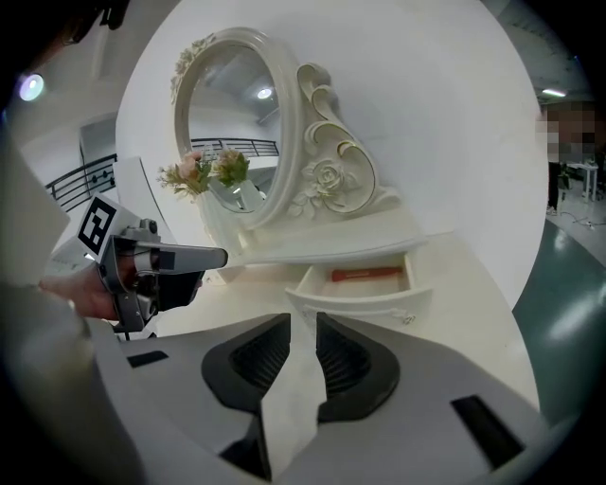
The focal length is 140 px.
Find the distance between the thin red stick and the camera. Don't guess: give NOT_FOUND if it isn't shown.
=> Its depth is about 0.23 m.
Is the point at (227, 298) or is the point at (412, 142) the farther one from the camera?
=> Probably the point at (227, 298).
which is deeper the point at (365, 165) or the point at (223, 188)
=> The point at (223, 188), it's more distant.
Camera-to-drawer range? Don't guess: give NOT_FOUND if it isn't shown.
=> I'd say 0.13 m.
